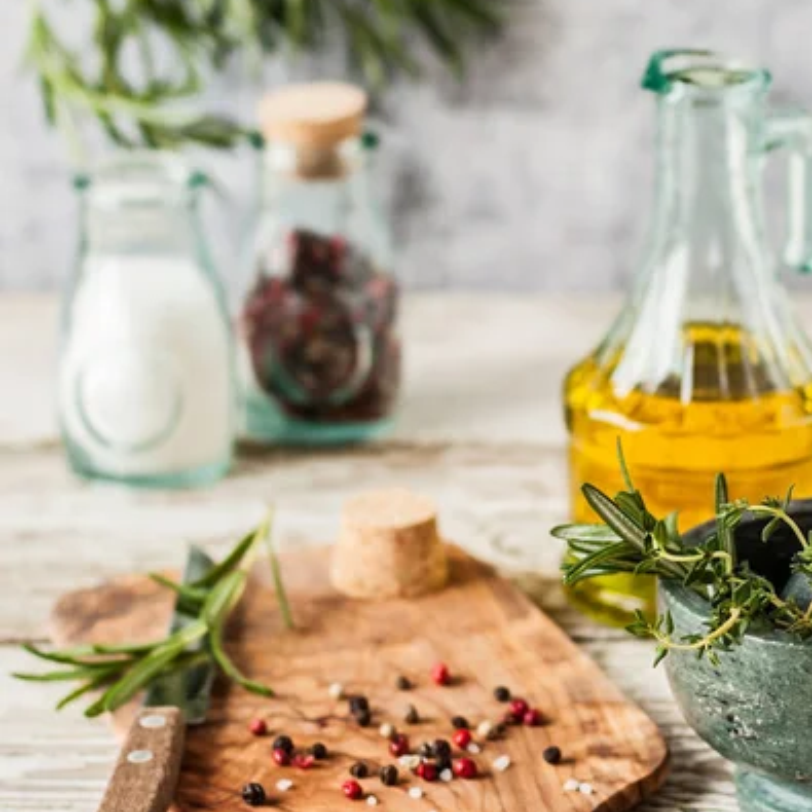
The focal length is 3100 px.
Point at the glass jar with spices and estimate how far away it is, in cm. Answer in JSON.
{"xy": [317, 276], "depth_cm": 120.4}
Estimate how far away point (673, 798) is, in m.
0.943
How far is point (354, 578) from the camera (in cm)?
106.5
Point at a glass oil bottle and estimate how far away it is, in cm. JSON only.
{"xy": [710, 321], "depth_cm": 104.4}
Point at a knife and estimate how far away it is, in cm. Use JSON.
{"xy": [144, 778], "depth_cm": 90.1}
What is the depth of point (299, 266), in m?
1.202
